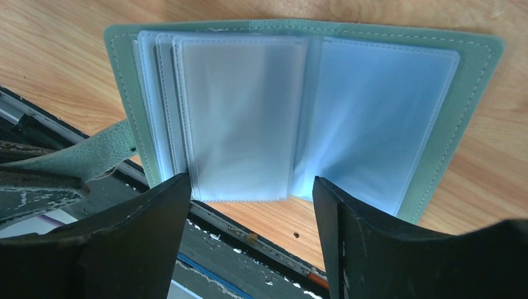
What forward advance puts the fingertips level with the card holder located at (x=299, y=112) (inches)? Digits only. 0.6
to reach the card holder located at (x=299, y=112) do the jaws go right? yes
